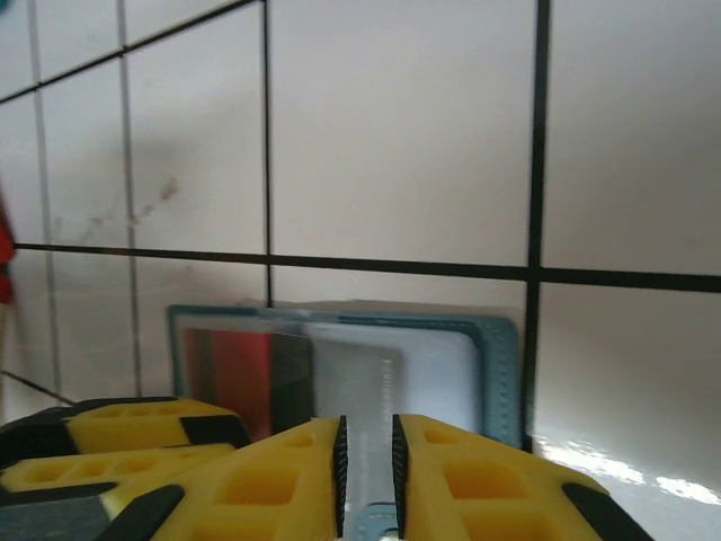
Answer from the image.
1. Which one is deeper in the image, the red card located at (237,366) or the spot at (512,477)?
The red card located at (237,366).
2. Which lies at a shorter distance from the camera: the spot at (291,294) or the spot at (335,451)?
The spot at (335,451).
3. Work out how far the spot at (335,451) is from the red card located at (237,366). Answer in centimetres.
Approximately 10.7 centimeters.
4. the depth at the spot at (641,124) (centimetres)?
Approximately 10.4 centimeters.
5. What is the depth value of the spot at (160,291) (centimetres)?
Approximately 21.9 centimeters.
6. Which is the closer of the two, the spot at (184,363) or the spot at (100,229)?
The spot at (184,363).
